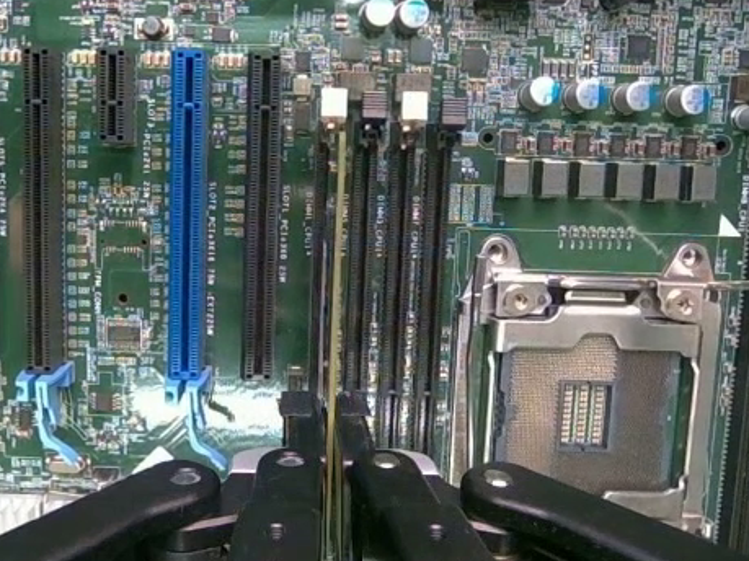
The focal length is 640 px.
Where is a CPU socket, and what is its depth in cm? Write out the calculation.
Position in the image: (586, 410)
Endpoints: (456, 375), (715, 387)
Size in the image = √((715 − 456)² + (387 − 375)²) = 259 px
Physical size ≈ 7.7 cm
Depth = focal length × physical size / size in the image = 640 × 7.7 / 259 = 19.0 cm
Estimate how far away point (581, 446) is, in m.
0.188
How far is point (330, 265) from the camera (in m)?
0.185
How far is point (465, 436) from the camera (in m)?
0.190
